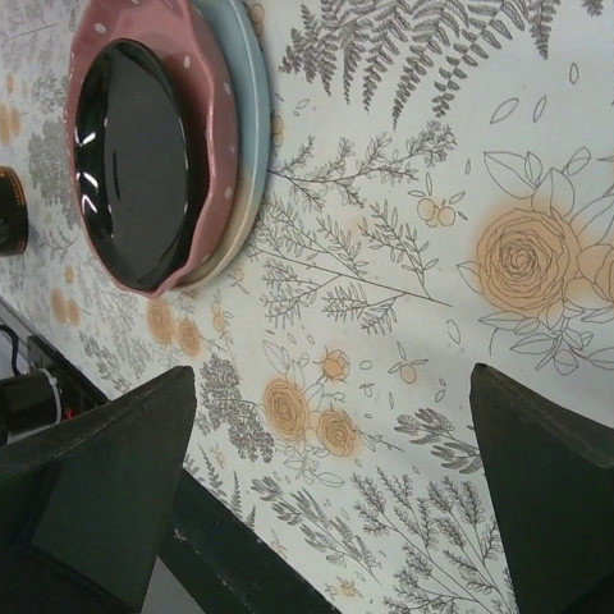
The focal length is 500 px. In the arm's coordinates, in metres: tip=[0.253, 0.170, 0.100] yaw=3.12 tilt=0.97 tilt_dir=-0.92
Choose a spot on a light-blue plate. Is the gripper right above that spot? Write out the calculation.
Light-blue plate: at (257, 114)
Going straight down, the gripper lands at: (473, 331)
Gap right in the image ≈ -0.117 m
Gap up in the image ≈ 0.101 m
Image right, in the arm's axes = (cos(yaw), sin(yaw)) = (cos(3.12), sin(3.12)) = (-1.000, 0.022)
Image up, in the arm's axes = (-sin(yaw), cos(yaw)) = (-0.022, -1.000)
Move = gap right * image right + gap up * image up = -0.117 * (-1.000, 0.022) + 0.101 * (-0.022, -1.000) = (0.115, -0.104) m
Goal = tip + move = (0.253, 0.170) + (0.115, -0.104) = (0.368, 0.066) m
Distance to move = sqrt(0.115^2 + (-0.104)^2) = 0.155 m
Lined up (within 0.02 m)? 0.155 >= 0.02, so no
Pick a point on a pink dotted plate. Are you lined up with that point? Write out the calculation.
Pink dotted plate: at (166, 26)
Going straight down, the gripper lands at: (473, 331)
Gap right in the image ≈ -0.187 m
Gap up in the image ≈ 0.159 m
Image right, in the arm's axes = (cos(yaw), sin(yaw)) = (cos(3.12), sin(3.12)) = (-1.000, 0.022)
Image up, in the arm's axes = (-sin(yaw), cos(yaw)) = (-0.022, -1.000)
Move = gap right * image right + gap up * image up = -0.187 * (-1.000, 0.022) + 0.159 * (-0.022, -1.000) = (0.184, -0.163) m
Goal = tip + move = (0.253, 0.170) + (0.184, -0.163) = (0.437, 0.007) m
Distance to move = sqrt(0.184^2 + (-0.163)^2) = 0.246 m
Lined up (within 0.02 m)? 0.246 >= 0.02, so no
